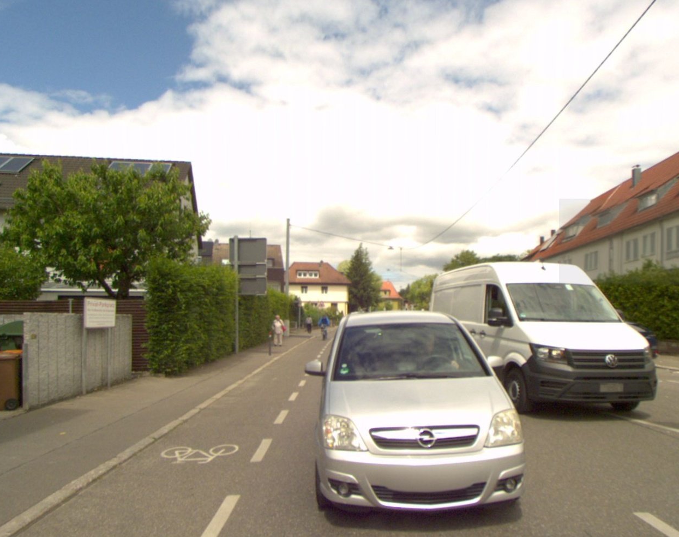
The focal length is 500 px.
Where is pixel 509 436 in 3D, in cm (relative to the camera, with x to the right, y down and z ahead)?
(127, 127, 360)

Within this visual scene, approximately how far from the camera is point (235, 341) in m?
18.9

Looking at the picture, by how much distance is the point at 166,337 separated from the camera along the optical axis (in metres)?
12.3

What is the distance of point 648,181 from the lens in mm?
40567

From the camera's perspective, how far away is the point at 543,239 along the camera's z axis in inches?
3049

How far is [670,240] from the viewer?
101 feet

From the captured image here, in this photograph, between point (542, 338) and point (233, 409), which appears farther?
point (233, 409)

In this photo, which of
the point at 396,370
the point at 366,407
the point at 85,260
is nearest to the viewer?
the point at 366,407

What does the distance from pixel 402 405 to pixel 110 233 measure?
11.0 metres

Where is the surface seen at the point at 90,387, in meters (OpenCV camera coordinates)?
(-5.14, 2.48, 10.09)

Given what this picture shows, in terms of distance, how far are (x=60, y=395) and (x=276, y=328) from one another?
1630 centimetres

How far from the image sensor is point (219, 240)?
196ft

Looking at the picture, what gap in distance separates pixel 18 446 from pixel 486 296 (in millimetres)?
7584

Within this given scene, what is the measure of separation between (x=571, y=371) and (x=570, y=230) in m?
45.1

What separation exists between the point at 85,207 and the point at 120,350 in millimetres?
3520

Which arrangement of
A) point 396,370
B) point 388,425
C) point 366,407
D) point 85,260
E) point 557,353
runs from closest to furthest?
1. point 388,425
2. point 366,407
3. point 396,370
4. point 557,353
5. point 85,260

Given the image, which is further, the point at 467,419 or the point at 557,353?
the point at 557,353

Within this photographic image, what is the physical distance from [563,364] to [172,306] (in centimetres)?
900

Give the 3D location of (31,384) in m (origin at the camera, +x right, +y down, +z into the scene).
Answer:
(-5.22, 1.99, 8.30)

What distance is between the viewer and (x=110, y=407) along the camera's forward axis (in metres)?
9.11

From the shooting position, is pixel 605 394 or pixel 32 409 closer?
pixel 605 394

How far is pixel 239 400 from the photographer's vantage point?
10.1m

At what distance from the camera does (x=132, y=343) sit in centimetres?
1269
